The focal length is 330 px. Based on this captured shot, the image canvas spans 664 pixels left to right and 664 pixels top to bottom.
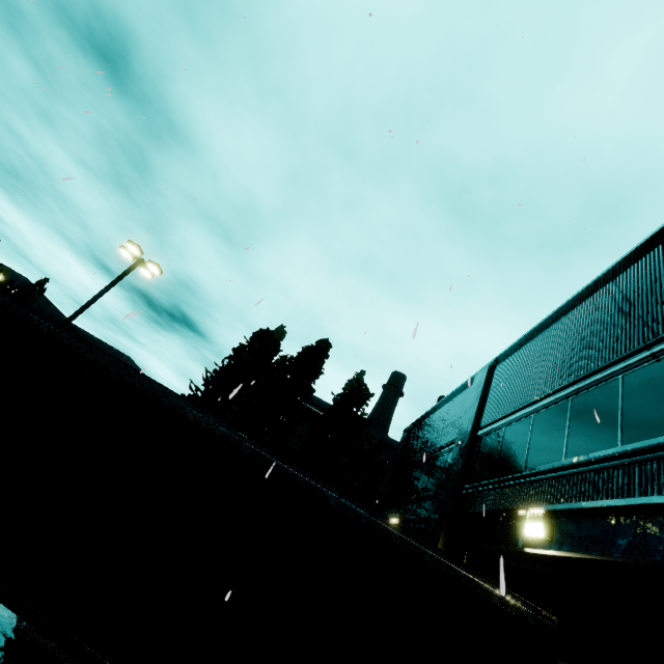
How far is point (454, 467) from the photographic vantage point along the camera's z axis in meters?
9.55

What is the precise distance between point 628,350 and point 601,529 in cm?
300

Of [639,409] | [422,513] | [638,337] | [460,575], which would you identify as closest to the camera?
[460,575]

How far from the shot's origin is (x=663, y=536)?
374 cm

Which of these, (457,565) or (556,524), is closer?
(457,565)

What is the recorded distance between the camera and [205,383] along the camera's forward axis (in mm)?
24594

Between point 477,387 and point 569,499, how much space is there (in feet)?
19.2

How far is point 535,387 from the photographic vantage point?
26.0 feet

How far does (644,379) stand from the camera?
17.1 feet

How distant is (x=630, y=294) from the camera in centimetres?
635

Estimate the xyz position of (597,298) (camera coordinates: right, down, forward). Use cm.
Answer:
(587, -75, 735)

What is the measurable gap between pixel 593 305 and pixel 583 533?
15.9 ft

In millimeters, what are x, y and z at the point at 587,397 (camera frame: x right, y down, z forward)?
(4811, 1239, 6246)

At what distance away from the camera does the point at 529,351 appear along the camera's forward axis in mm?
9203

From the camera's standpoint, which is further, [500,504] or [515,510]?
[500,504]

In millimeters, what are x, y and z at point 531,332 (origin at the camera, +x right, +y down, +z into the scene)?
(5522, 14, 9180)

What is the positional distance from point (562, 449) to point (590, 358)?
1877 mm

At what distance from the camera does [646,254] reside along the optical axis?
21.1 feet

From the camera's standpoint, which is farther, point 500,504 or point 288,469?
point 500,504

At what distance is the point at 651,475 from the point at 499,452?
4.22 metres

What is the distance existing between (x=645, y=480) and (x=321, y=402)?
34510 mm

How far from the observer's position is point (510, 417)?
8.34 m

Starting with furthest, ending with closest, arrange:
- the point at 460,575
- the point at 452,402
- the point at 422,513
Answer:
the point at 452,402, the point at 422,513, the point at 460,575
